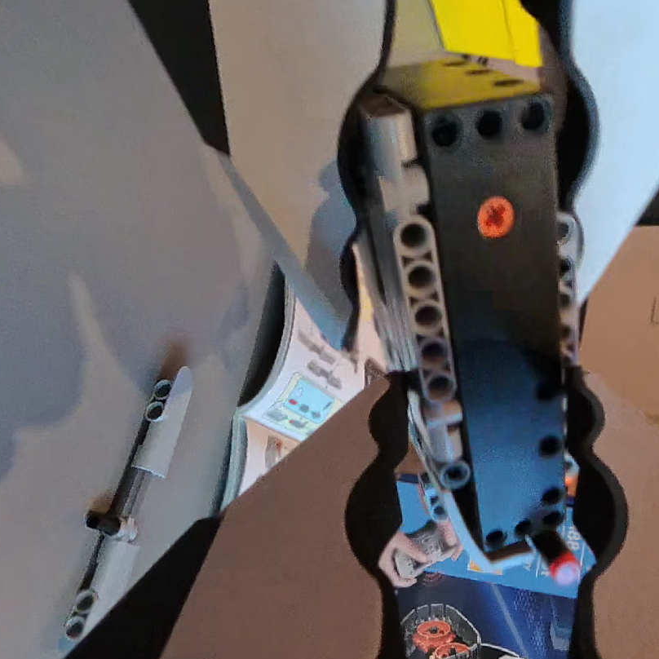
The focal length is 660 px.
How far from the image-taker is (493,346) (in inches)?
5.21

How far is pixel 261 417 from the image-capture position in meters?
0.30

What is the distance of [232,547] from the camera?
3.57 inches

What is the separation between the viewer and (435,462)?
14.8 centimetres

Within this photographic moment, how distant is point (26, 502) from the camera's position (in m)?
0.21

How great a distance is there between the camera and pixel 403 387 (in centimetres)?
13.3

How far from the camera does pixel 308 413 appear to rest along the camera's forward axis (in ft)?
1.05

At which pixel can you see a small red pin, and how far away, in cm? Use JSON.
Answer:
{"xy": [561, 564], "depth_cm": 15.0}

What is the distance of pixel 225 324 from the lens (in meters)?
0.28
